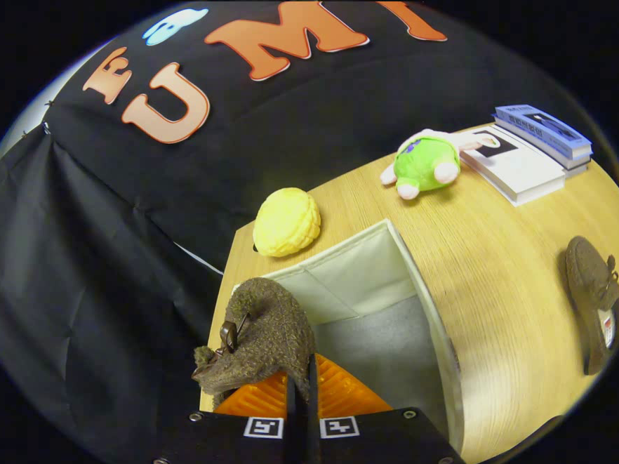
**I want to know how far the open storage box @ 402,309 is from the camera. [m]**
0.289 meters, roughly.

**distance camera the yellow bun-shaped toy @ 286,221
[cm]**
43.8 centimeters, roughly.

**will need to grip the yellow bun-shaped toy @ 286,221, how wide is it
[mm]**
145 millimeters, roughly.

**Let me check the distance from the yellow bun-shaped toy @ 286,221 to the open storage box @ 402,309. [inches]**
~10.9 inches

